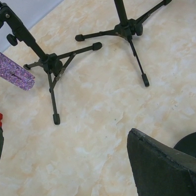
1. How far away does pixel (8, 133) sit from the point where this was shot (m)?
0.447 m.
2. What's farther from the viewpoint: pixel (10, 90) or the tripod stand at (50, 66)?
Pixel (10, 90).
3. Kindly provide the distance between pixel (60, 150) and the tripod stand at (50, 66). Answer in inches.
6.5 in.
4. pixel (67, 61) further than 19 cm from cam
Yep.
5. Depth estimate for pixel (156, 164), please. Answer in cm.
10.7 cm.
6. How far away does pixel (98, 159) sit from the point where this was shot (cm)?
36.3 cm.
